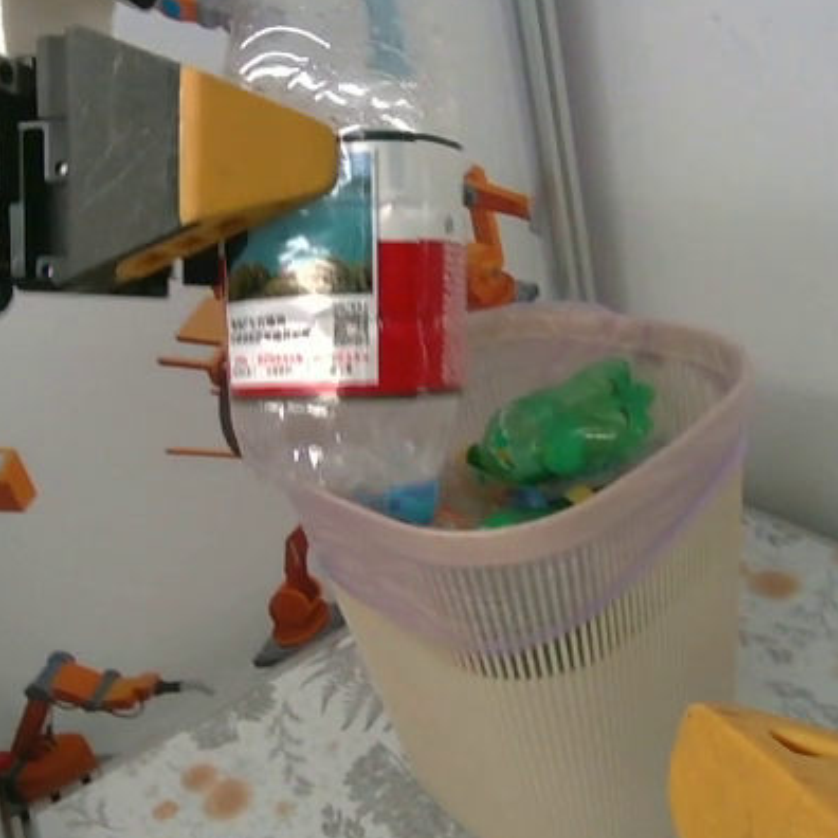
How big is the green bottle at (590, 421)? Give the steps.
Actual size ≈ 13.5 cm
Endpoints: (480, 471), (653, 393)
Size in pixels = √((653 - 480)² + (471 - 393)²) = 190 px
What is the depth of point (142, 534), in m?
0.777
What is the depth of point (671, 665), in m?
0.457
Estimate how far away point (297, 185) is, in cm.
20.1
